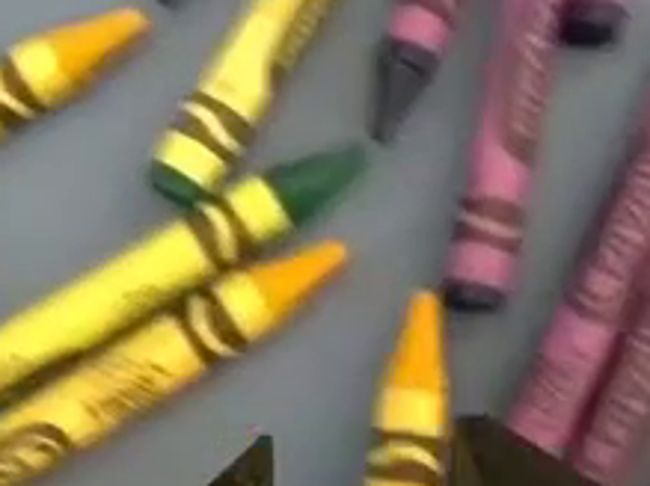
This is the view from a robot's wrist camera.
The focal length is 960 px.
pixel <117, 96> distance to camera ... 13.4 centimetres
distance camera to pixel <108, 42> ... 13.3 centimetres
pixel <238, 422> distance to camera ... 12.4 centimetres
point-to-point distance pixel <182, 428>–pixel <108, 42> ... 5.4 centimetres
